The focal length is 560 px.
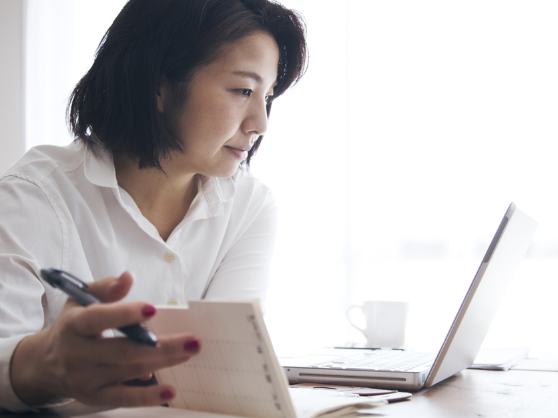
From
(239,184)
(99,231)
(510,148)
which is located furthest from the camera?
(510,148)

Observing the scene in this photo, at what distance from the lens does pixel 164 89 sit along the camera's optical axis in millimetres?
1087

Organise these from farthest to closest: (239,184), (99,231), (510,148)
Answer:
(510,148) → (239,184) → (99,231)

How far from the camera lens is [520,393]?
709 millimetres

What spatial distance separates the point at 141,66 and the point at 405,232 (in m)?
1.31

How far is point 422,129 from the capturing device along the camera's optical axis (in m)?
2.09

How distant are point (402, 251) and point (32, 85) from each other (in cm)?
188

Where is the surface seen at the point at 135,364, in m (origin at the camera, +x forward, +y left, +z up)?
(0.43, 0.11, -0.12)

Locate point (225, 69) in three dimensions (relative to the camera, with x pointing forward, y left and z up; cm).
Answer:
(105, 10, 26)

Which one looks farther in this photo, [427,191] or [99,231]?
[427,191]

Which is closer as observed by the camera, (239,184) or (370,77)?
(239,184)

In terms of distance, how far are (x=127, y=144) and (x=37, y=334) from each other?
1.94ft

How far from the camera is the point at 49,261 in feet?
2.70

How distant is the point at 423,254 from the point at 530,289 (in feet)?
1.25

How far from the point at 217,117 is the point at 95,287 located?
0.64 m

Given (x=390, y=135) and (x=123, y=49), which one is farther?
(x=390, y=135)

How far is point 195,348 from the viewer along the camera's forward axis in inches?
16.7

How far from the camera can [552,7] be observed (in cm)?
194

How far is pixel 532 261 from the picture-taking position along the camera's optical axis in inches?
73.8

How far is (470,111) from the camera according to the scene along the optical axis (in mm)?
2021

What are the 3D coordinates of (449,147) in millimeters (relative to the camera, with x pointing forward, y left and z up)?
(2038, -624, 225)

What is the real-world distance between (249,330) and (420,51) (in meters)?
1.90

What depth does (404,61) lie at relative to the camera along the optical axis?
215 cm
